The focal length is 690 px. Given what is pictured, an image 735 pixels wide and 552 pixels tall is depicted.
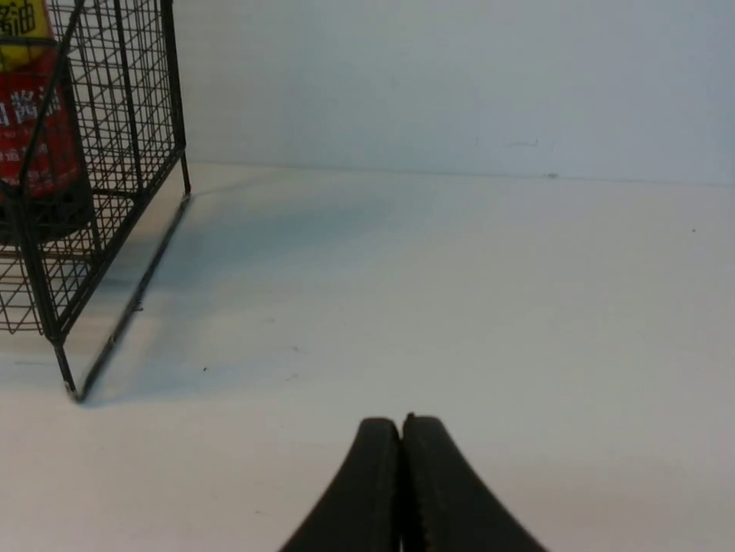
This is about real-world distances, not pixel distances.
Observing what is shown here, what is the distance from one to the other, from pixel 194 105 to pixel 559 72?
0.28 meters

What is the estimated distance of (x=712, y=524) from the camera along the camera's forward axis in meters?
0.31

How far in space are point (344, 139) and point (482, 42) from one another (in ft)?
0.43

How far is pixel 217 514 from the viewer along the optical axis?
30.5cm

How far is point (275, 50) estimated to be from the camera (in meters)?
0.53

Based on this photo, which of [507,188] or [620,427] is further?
[507,188]

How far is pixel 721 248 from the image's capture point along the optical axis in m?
0.50

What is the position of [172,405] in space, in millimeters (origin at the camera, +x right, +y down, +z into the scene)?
(-100, 66, 358)

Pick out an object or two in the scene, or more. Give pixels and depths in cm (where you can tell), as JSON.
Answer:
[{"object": "soy bottle", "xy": [4, 123], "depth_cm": 34.3}, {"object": "rack", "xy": [50, 253]}]

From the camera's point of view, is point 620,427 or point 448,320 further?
point 448,320

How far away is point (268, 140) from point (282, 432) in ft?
0.97

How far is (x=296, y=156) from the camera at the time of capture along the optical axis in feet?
1.90

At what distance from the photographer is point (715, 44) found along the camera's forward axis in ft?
1.66

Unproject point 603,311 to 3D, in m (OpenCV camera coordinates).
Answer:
(0.148, 0.022, 0.434)

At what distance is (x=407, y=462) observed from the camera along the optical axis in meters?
0.10

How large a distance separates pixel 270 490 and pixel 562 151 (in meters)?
0.38

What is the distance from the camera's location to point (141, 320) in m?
0.41

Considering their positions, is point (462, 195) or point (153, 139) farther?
point (462, 195)
